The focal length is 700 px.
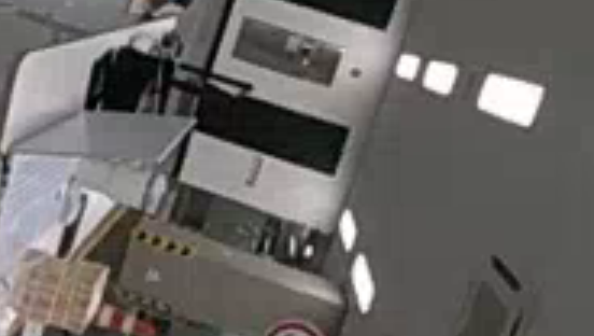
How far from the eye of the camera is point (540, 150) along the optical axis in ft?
15.36

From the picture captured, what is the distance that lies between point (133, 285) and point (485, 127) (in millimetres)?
4657

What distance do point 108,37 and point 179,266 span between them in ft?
23.92

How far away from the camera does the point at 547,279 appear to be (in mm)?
4011

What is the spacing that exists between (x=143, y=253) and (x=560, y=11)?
5.38 meters

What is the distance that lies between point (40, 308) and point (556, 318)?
3085 mm

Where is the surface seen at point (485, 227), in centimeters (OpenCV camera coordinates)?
(125.5, 40.1, 516.2)

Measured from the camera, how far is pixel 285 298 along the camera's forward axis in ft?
27.71

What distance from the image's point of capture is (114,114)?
1.29 meters

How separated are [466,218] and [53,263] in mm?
4667

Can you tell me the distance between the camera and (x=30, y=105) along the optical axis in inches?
41.63

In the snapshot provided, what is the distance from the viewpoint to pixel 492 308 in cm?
449.0

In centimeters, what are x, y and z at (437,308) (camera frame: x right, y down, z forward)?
(99.3, 102.8, 551.1)

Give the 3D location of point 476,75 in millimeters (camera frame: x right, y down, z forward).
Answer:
(1569, -843, 6674)

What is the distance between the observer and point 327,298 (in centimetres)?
846.1

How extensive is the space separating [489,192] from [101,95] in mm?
4237

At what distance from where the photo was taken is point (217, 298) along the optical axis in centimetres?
846.1

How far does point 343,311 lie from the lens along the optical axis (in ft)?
27.83
